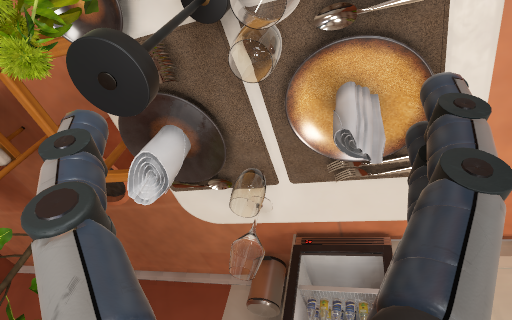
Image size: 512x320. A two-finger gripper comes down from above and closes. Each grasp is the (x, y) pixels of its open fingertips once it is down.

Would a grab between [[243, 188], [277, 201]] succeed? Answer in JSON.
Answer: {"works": false, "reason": "finger_hits_object"}

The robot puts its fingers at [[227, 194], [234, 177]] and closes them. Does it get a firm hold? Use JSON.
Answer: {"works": false, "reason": "slips"}

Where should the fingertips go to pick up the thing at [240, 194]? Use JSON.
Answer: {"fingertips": [[232, 186], [266, 199]]}

